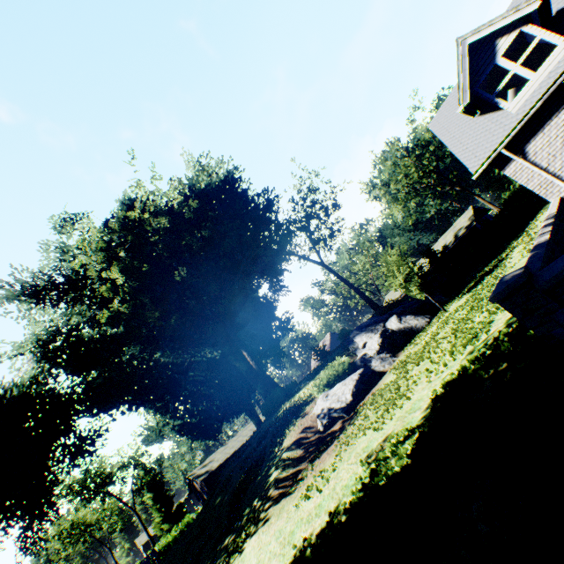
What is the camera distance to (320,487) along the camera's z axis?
681 centimetres

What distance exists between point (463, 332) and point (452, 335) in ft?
3.71

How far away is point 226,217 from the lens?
30.5 metres

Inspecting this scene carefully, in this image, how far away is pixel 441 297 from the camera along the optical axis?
2227 cm

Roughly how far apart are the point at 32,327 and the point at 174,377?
13.2m

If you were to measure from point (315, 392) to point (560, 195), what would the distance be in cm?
1352

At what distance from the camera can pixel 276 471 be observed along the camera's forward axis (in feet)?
37.1

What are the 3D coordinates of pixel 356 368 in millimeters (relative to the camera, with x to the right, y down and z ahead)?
(4295, 5007, 16266)

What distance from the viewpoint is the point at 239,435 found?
168 feet

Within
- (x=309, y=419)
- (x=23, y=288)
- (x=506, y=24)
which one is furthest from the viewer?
(x=23, y=288)

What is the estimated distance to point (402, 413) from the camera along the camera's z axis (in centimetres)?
663

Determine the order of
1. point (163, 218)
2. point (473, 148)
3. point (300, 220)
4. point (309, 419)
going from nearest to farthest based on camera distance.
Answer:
point (473, 148) → point (309, 419) → point (163, 218) → point (300, 220)

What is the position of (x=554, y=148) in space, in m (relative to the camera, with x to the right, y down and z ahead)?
(9.28, -4.54, 9.59)

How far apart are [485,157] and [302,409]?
574 inches

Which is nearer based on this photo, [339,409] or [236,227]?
[339,409]

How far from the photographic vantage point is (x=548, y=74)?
9.27 meters

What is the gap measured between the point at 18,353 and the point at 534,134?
37.7m

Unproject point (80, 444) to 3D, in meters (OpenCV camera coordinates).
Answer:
(-19.09, 15.41, 26.73)

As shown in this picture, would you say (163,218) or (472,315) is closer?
(472,315)

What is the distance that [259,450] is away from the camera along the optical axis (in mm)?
17062

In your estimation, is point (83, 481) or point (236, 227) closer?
point (236, 227)

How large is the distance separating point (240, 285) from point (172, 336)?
9189 millimetres

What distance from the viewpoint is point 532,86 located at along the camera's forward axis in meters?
9.64
